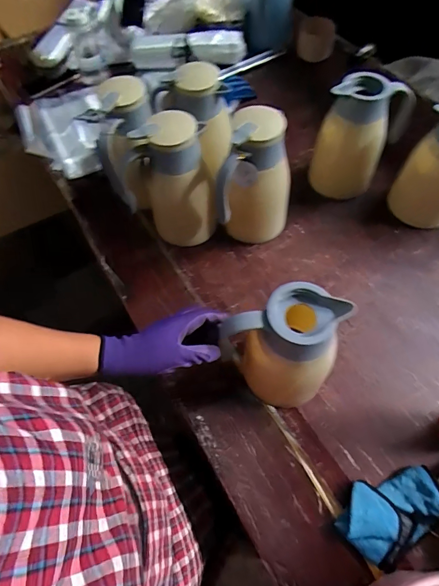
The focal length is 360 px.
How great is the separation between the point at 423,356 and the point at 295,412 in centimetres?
26.2

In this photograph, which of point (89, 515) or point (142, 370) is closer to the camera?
point (89, 515)

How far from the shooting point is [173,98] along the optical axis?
0.731 metres

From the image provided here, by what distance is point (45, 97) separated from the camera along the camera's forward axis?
1.227 metres

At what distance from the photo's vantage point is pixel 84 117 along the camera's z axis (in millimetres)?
1094

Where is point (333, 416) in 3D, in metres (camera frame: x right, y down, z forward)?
(0.192, 0.208, 0.612)

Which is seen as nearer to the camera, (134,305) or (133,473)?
(133,473)

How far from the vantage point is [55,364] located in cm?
43.6

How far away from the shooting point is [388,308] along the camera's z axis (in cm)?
69.8

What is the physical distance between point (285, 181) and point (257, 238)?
0.500ft

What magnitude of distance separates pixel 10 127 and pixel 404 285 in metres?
1.508

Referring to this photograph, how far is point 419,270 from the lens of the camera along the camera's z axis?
29.00 inches

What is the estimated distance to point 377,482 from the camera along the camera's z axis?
0.563 meters

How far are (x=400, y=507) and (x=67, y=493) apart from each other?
0.504m

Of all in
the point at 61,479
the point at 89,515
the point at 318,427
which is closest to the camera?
the point at 61,479

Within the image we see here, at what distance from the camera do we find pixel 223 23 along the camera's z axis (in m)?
1.077

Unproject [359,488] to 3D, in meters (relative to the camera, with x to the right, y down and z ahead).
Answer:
(0.211, 0.293, 0.545)

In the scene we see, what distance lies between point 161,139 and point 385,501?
664mm

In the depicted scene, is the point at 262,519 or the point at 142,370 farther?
the point at 262,519

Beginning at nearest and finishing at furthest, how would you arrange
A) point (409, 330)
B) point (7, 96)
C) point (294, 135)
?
point (409, 330)
point (294, 135)
point (7, 96)

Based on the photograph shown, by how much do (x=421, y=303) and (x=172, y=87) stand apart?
648mm

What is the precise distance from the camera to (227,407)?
62.7 cm

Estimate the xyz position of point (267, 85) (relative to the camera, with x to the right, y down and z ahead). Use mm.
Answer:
(132, -569, 983)
